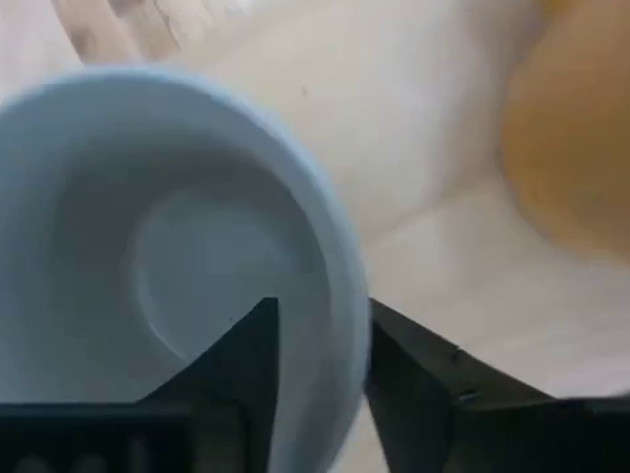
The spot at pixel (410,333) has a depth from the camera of 8.4 centimeters.
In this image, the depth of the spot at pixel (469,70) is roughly 16.6 centimeters.
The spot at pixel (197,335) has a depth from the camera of 16.5 centimeters.
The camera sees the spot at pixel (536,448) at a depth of 4.4 centimeters.
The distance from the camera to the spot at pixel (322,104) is 17.0 centimeters.
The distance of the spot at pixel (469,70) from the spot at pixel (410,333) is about 12.2 centimeters.
